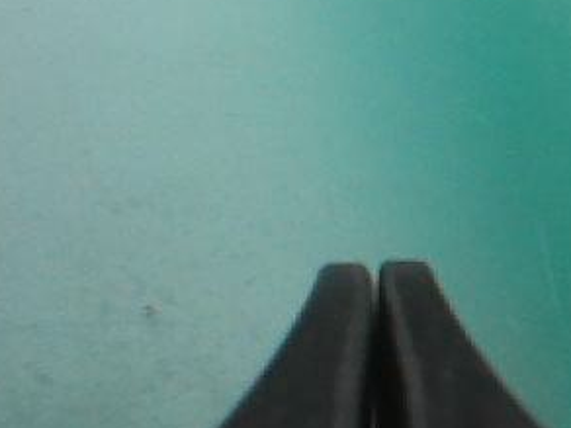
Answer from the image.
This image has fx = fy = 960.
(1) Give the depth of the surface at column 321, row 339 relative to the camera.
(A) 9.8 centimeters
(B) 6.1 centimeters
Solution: A
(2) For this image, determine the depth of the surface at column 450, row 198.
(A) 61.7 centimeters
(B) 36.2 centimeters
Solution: A
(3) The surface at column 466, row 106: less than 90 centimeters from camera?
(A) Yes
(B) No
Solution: A
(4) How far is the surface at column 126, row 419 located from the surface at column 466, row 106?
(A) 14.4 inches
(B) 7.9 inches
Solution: A
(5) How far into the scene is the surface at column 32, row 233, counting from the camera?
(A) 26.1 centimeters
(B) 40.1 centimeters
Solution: B
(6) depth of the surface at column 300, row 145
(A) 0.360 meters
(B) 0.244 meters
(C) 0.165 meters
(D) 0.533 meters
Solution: D
